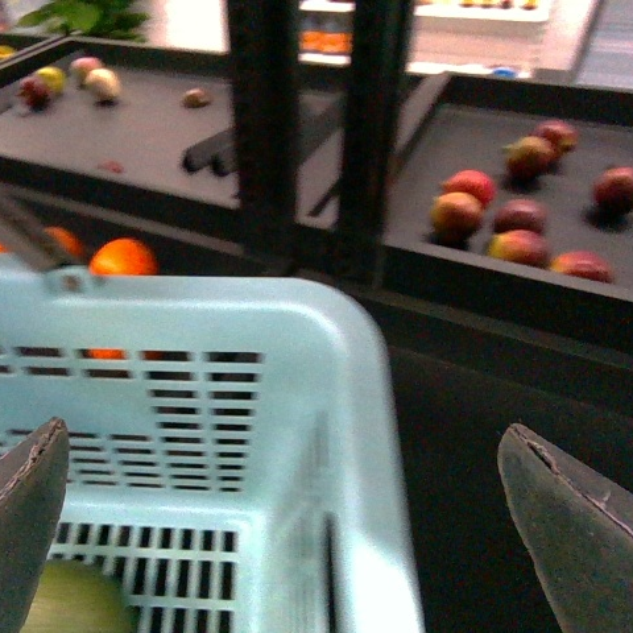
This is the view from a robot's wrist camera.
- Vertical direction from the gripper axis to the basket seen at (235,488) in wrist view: down
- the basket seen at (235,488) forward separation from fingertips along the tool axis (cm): 15.9
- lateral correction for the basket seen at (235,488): left
